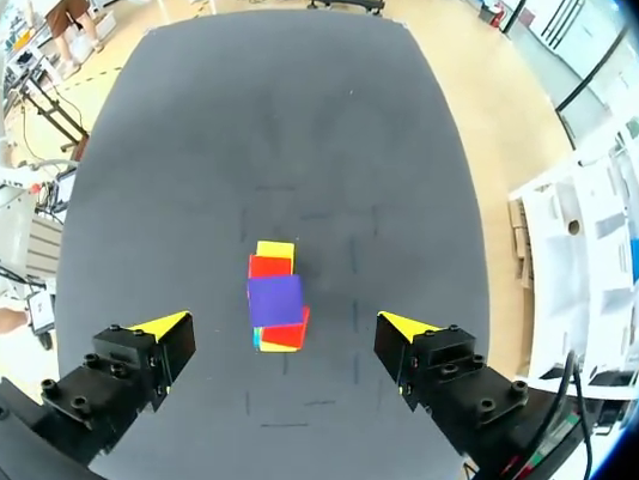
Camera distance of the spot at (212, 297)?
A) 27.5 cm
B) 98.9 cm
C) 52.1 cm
A
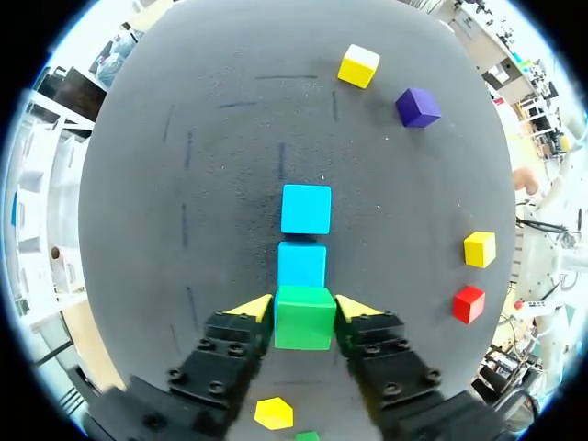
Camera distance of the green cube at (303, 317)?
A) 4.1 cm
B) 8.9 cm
B
